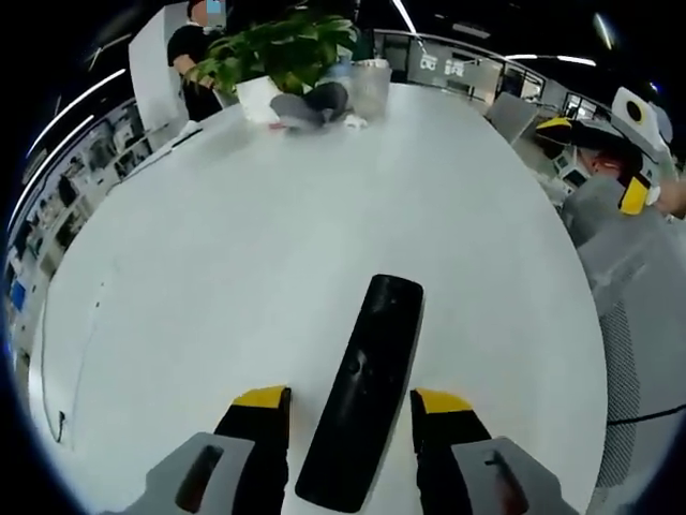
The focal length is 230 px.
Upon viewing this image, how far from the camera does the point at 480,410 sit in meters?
0.113

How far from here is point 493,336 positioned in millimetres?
142

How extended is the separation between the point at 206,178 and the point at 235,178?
2.74 inches

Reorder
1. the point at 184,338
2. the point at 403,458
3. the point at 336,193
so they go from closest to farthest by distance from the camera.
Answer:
the point at 403,458, the point at 184,338, the point at 336,193

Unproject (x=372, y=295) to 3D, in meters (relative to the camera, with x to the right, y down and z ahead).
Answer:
(0.012, 0.012, 0.150)

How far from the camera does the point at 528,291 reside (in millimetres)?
163

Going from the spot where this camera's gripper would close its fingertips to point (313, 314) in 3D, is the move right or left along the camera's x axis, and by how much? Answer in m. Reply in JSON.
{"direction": "left", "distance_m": 0.026}

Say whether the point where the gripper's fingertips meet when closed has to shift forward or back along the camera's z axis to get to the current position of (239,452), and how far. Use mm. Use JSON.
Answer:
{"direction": "back", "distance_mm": 74}

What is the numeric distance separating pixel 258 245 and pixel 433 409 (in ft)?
0.608

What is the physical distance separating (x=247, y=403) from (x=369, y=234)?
161mm

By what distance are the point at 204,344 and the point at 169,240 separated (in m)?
0.157

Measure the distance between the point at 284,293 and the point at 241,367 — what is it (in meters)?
0.064

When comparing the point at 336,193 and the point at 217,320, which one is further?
the point at 336,193

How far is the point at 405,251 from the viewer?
18.7 cm

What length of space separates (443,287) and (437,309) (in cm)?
2.1

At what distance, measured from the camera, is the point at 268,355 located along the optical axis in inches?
5.39

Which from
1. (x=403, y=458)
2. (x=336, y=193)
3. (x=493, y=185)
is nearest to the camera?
(x=403, y=458)

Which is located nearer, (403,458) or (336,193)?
(403,458)

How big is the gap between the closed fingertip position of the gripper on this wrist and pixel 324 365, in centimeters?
2.0

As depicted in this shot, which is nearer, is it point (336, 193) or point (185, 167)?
point (336, 193)

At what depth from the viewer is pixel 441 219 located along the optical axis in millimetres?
212

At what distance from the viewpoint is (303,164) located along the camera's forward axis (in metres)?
0.276

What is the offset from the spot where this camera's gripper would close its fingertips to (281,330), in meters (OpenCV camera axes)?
(-0.048, -0.013, 0.023)

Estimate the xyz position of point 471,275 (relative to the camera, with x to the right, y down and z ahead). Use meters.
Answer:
(0.098, -0.002, 0.173)

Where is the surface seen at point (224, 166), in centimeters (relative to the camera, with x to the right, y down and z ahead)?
(-21.4, -18.1, 29.5)

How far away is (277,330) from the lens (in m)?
0.147

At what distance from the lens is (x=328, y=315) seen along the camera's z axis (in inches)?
6.07
